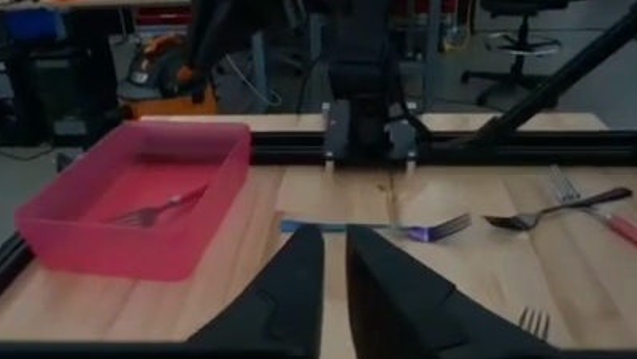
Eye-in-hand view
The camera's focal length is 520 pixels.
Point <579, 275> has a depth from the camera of 49 cm.
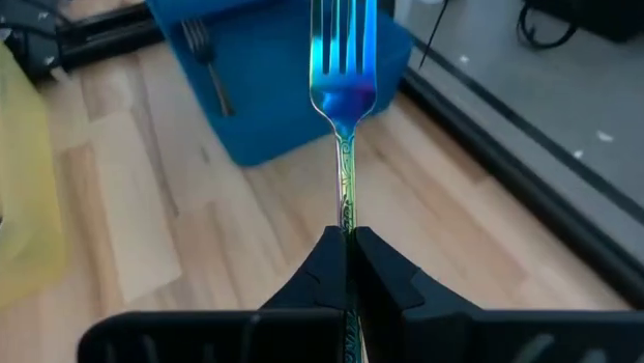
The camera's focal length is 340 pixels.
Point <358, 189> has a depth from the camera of 28 cm.
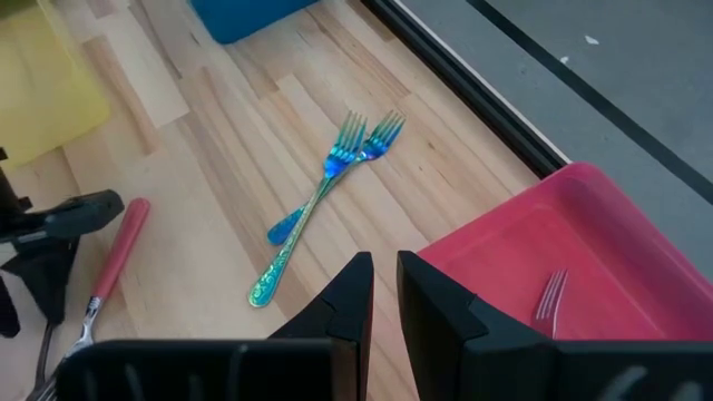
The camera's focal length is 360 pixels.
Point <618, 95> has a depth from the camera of 143 cm.
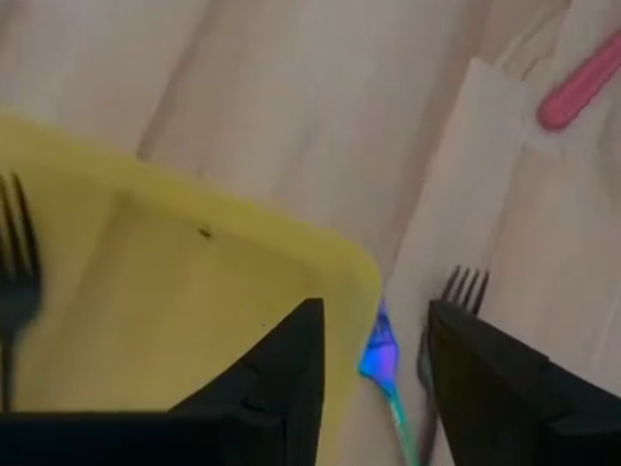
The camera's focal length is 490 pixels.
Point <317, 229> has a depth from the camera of 25 cm.
